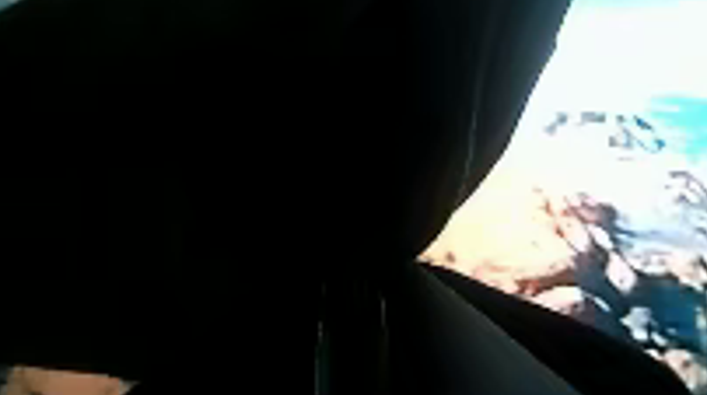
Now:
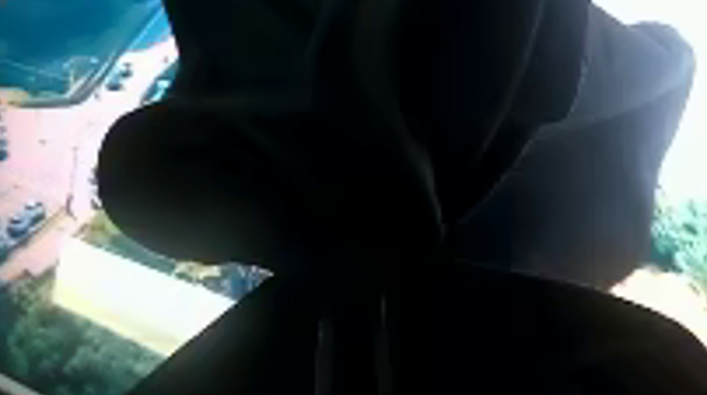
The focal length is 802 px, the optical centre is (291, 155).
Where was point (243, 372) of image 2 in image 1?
on the gripper
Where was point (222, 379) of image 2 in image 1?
on the gripper
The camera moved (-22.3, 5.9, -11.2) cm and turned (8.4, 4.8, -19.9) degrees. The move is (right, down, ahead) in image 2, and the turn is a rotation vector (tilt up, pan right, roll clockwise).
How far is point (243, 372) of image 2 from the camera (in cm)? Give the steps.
In image 1: it moves with the camera, so can't triangulate
Estimated depth: about 10.3 cm
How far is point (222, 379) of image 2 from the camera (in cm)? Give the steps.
In image 1: it moves with the camera, so can't triangulate
Estimated depth: about 10.2 cm
